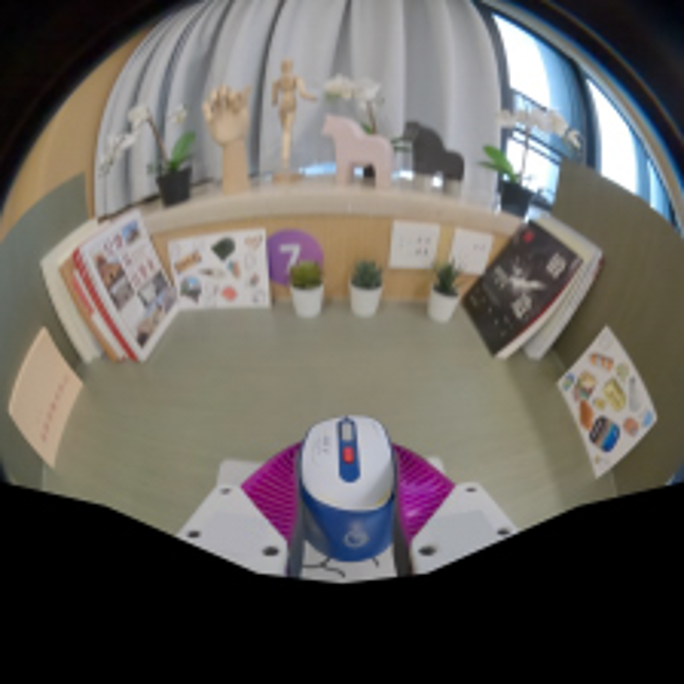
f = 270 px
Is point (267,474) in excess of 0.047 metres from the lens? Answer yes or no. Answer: yes
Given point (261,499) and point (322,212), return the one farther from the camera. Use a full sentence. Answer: Of point (261,499) and point (322,212), the one sitting further away is point (322,212).
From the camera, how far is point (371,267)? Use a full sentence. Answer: The distance between the lens and point (371,267) is 0.439 metres.
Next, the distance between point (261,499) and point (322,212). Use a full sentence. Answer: Point (322,212) lies at a distance from point (261,499) of about 0.424 metres.
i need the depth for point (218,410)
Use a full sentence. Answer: From the lens, point (218,410) is about 0.322 metres away.
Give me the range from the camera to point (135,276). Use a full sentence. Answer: The z-distance from the camera to point (135,276) is 0.362 metres.
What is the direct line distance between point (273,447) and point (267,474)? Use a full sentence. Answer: Taking depth into account, point (273,447) and point (267,474) are 0.199 metres apart.
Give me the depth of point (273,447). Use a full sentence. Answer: Point (273,447) sits 0.289 metres from the camera.
